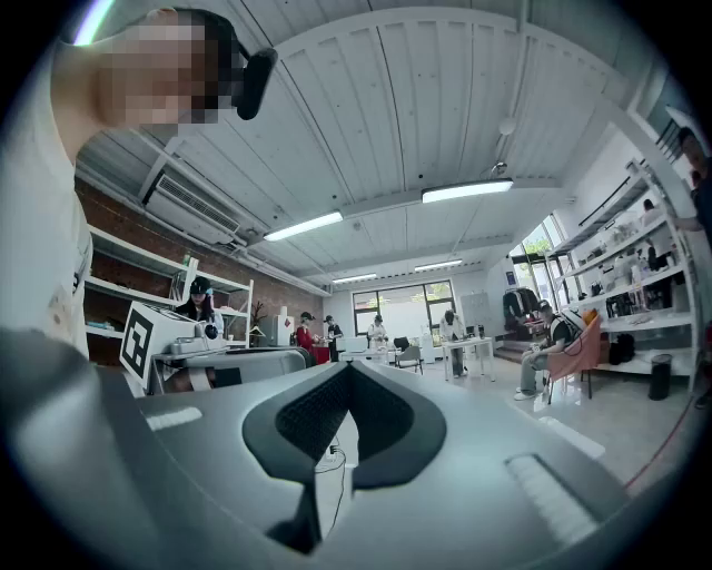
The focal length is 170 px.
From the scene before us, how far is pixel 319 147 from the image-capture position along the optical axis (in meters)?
1.47

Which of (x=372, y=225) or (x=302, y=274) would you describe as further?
(x=302, y=274)

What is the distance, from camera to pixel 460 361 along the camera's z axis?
2.86 metres

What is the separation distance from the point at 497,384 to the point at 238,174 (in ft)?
15.37

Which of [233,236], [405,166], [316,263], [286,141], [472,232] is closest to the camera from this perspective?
[286,141]

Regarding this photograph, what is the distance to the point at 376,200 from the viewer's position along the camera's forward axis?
2195 mm

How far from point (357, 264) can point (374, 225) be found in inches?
57.20

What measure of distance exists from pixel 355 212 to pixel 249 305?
85.09 inches

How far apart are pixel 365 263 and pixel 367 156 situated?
271.7 cm

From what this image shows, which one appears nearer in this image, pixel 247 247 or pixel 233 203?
pixel 233 203

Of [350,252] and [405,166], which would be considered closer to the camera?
[405,166]

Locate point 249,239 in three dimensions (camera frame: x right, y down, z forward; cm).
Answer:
(-193.5, -76.8, 283.7)

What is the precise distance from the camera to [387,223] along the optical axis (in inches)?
112.37

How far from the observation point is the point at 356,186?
2.02 metres

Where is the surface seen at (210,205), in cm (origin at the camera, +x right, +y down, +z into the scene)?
(-185.3, -98.5, 170.6)

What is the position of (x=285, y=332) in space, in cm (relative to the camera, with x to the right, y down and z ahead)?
(-138.4, 105.4, 324.2)

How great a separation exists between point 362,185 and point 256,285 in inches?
117.46

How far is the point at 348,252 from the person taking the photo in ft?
12.56

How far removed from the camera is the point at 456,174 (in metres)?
1.78

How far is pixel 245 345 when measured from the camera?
88.20 inches

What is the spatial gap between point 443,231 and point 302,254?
120.96 inches

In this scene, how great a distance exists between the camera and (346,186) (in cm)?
201.4

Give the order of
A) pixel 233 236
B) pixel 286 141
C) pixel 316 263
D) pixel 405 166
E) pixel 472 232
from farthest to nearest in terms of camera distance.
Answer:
1. pixel 316 263
2. pixel 472 232
3. pixel 233 236
4. pixel 405 166
5. pixel 286 141
